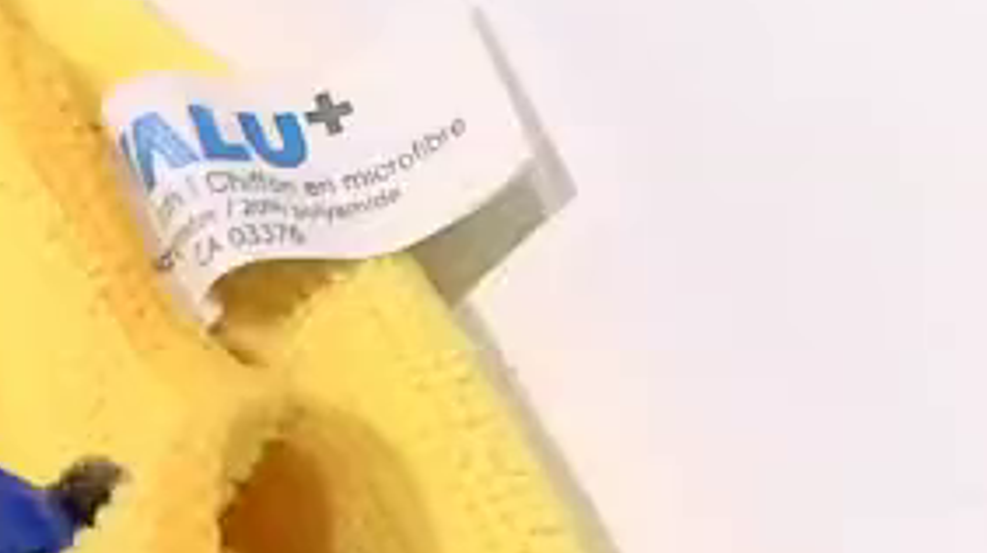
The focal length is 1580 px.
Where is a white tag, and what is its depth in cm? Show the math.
Position in the image: (358, 162)
Edge pixels: (140, 212), (497, 79)
Apparent size = √((497 − 140)² + (212 − 79)²) = 381 px
Physical size ≈ 3.2 cm
Distance = focal length × physical size / apparent size = 1580 × 3.2 / 381 = 13.3 cm
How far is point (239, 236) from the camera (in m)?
0.13
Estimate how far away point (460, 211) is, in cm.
13.0
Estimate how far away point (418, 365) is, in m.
0.13
